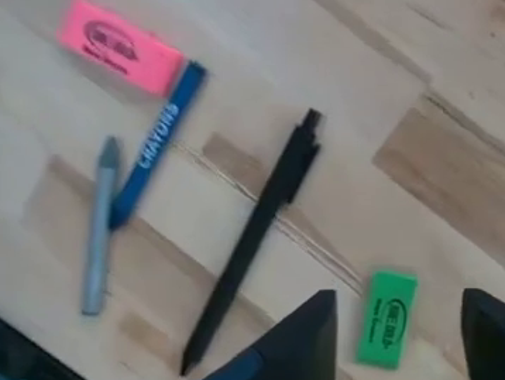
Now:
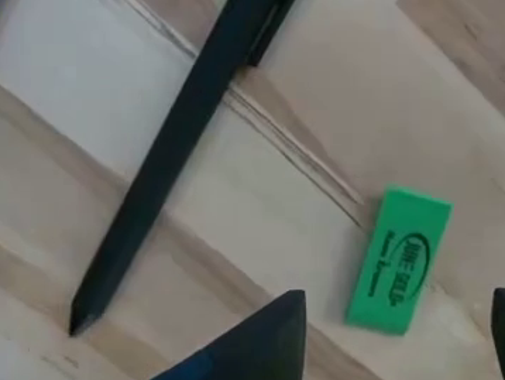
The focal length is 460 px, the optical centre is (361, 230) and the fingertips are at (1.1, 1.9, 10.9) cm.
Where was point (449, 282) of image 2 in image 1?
[425, 331]
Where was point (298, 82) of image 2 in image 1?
[318, 210]
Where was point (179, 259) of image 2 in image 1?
[249, 323]
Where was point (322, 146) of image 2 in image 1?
[334, 247]
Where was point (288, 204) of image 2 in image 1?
[315, 284]
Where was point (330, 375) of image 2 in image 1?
out of view
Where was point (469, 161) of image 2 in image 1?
[426, 251]
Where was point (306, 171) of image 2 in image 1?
[326, 264]
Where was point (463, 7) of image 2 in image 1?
[411, 160]
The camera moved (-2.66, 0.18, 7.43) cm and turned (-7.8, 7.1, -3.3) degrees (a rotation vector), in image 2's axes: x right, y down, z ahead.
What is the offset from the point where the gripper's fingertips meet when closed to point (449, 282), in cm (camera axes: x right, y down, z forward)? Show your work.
Match in image 1: (425, 331)
Lens distortion: small
Corrected for the turn = (425, 331) rotated by (7.8, -7.1, 3.3) degrees = (363, 268)
Parallax in x = 363 - 449 = -86 px
Pixels from centre = 363 - 361 = 2 px
Depth = (focal length * move right - pixels from centre * move ahead) / parallax = (460 * (-2.66) - 2 * 7.43) / (-86) = (-1223.6 - 14.86) / (-86) = -1238.46 / (-86) = 14.4 cm
Right of the camera = (x - centre x) * depth / focal length = (449 - 361) * 14.4 / 460 = 2.8 cm
Down from the camera = (y - centre y) * depth / focal length = (282 - 230) * 14.4 / 460 = 1.6 cm
From the fingertips = (right, down, depth) - fingertips = (2.8, 1.6, 14.4) - (1.1, 1.9, 10.9) = (1.7, -0.3, 3.5) cm
Between the fingers? no
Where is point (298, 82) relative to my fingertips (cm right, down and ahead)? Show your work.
Match in image 1: (318, 210)
Lens distortion: small
Corrected for the turn = (318, 210) rotated by (7.8, -7.1, 3.3) degrees = (261, 141)
Parallax in y = 141 - 82 = 59 px
Pixels from centre = 141 - 230 = -89 px
Depth = (focal length * move down - pixels from centre * move ahead) / parallax = (460 * 0.18 - (-89) * 7.43) / 59 = (82.8 - (-661.27)) / 59 = 744.07 / 59 = 12.6 cm
Right of the camera = (x - centre x) * depth / focal length = (298 - 361) * 12.6 / 460 = -1.7 cm
Down from the camera = (y - centre y) * depth / focal length = (82 - 230) * 12.6 / 460 = -4.1 cm
From the fingertips = (right, down, depth) - fingertips = (-1.7, -4.1, 12.6) - (1.1, 1.9, 10.9) = (-2.8, -6.0, 1.7) cm
Between the fingers? no
